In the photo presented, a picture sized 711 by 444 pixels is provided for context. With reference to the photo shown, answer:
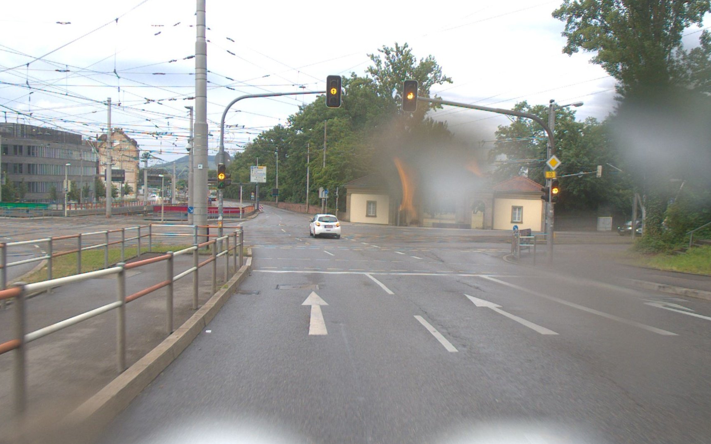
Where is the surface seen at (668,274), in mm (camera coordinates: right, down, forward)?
(9515, 1511, 20240)

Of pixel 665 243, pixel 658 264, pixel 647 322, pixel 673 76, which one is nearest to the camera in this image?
pixel 647 322

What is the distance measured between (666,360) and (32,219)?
198 ft

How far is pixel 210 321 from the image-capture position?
972cm

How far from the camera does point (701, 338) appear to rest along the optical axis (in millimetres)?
9301

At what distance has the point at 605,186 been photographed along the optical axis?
70548 millimetres

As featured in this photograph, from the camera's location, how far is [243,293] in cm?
1397

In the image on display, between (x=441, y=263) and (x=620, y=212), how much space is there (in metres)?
57.9

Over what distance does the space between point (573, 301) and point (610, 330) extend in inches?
158

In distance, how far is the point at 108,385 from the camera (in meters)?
5.93

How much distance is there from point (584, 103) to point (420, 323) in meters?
37.2

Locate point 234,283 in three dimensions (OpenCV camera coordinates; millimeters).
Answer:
(-2602, 1263, 14466)

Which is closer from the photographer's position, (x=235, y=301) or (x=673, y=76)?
(x=235, y=301)

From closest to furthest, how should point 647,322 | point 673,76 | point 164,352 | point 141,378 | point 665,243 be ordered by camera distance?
point 141,378, point 164,352, point 647,322, point 673,76, point 665,243

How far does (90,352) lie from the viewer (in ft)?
24.5

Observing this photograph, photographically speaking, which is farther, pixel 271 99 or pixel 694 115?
pixel 694 115

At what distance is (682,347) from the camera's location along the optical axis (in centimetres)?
853

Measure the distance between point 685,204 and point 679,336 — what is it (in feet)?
77.5

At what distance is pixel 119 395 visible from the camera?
538 centimetres

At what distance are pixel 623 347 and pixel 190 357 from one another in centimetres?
542

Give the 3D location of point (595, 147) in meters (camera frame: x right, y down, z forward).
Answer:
(25.68, -7.58, 71.36)

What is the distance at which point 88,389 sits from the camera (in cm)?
576

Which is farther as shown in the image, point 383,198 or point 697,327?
point 383,198
